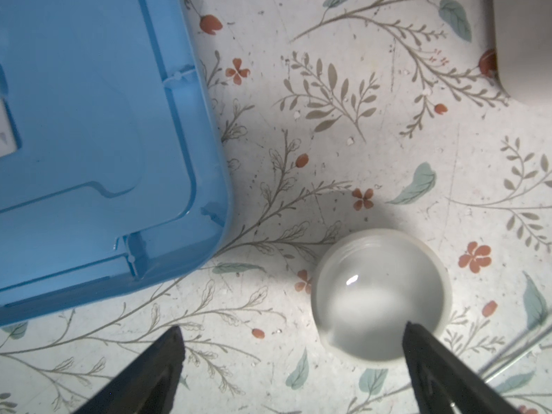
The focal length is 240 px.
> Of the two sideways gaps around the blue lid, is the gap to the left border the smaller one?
yes
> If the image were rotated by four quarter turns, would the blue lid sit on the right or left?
left
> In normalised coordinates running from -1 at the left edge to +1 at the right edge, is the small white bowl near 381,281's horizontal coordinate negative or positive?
positive
